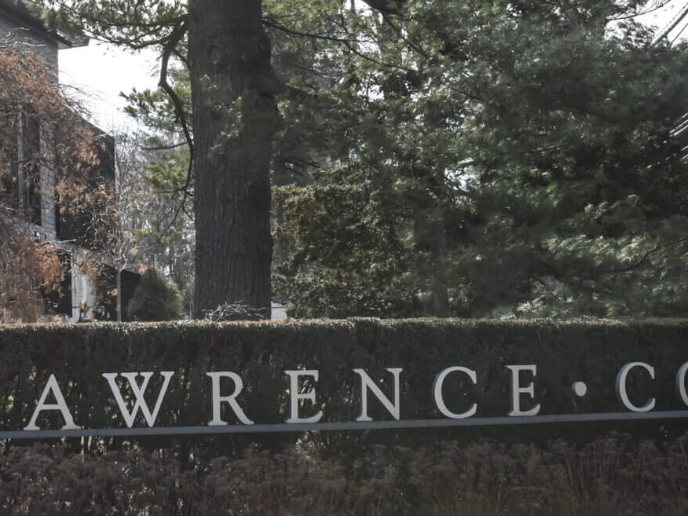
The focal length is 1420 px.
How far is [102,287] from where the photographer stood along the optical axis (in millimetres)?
42627

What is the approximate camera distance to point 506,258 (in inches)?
539

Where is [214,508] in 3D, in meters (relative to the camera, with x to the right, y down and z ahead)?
(-0.84, 1.62, 9.17)

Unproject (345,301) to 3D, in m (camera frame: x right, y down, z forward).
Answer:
(0.02, 0.61, 19.62)

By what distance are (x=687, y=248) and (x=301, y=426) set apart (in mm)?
5365

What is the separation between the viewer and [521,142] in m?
13.9

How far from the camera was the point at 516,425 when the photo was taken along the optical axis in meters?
10.5

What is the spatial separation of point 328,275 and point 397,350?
31.1 ft

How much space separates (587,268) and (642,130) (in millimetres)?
1740

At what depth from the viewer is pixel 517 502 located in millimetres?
9603

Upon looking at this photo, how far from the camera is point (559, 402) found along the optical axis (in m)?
10.6

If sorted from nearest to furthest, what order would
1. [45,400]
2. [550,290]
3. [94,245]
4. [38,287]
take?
[45,400], [550,290], [38,287], [94,245]

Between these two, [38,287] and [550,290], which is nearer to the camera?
[550,290]

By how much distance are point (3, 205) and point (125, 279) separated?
3338 centimetres

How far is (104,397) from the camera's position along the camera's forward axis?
9.82 meters

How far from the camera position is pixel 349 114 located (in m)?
14.7

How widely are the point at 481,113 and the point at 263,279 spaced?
3.32 m

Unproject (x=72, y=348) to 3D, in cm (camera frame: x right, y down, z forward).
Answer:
(-188, 62, 980)

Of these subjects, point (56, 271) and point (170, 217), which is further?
point (170, 217)

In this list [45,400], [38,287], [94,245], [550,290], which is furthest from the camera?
[94,245]

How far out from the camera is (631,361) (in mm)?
10760

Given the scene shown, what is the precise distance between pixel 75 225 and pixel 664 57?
10.3 m
